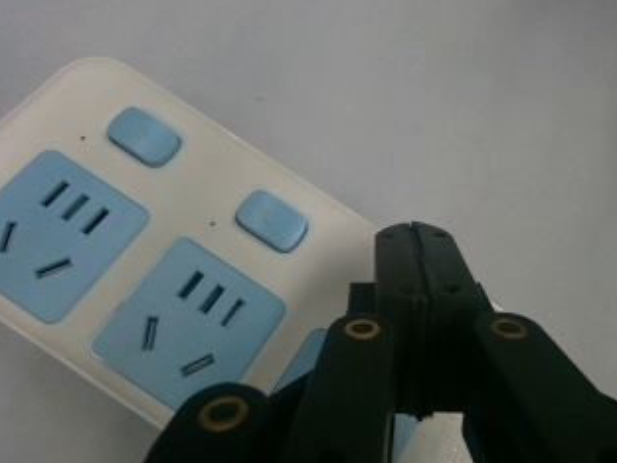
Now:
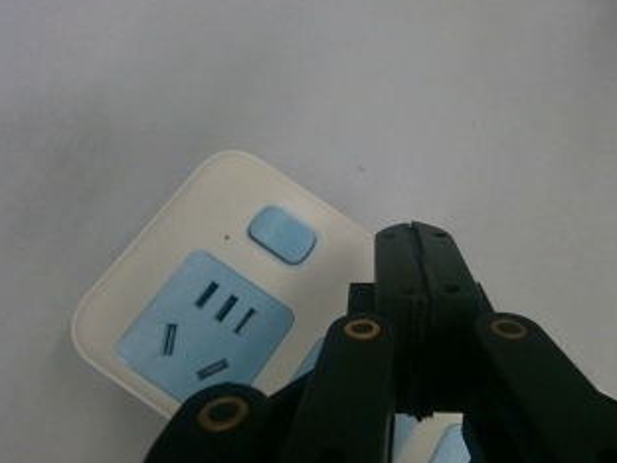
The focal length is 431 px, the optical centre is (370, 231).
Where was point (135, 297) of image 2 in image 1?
out of view
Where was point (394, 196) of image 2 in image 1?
[293, 126]
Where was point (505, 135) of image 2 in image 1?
[414, 70]
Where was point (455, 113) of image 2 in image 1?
[363, 48]
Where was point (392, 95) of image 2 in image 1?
[297, 30]
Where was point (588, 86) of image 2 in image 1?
[502, 26]
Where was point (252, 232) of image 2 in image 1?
[111, 134]
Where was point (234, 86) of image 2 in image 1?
[129, 17]
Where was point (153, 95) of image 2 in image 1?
[40, 24]
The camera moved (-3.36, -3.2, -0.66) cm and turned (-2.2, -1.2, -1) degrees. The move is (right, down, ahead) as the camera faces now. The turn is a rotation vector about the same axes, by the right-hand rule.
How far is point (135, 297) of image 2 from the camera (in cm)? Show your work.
Same point in image 1: out of view, so can't triangulate
Estimated depth ~ 11.4 cm
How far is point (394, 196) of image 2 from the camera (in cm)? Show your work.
Same point in image 1: (293, 126)
Lens distortion: small
With the camera's turn undone = (293, 126) rotated by (2.2, 1.2, 1) degrees = (304, 107)
Parallax in x = 304 - 394 = -90 px
Pixels from centre = 304 - 370 = -66 px
Depth = (focal length * move right - pixels from centre * move ahead) / parallax = (431 * (-3.36) - (-66) * (-0.66)) / (-90) = (-1448.16 - 43.56) / (-90) = -1491.72 / (-90) = 16.6 cm
